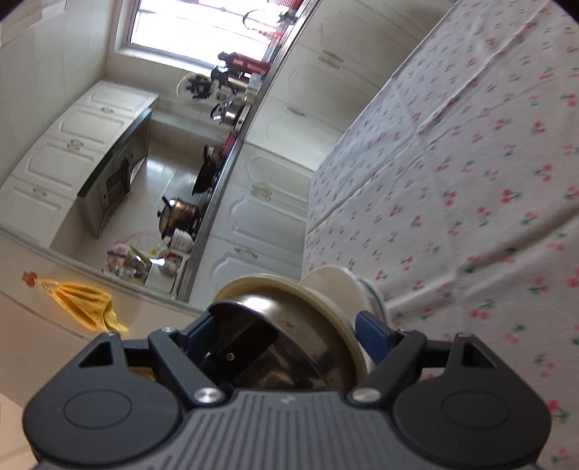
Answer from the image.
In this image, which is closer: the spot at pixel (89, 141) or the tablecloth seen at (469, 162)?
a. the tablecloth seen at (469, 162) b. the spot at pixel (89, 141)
a.

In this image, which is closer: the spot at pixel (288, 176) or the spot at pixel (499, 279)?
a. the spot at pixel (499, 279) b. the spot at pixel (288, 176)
a.

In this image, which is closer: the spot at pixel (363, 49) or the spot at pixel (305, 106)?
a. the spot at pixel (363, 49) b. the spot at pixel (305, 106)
a.

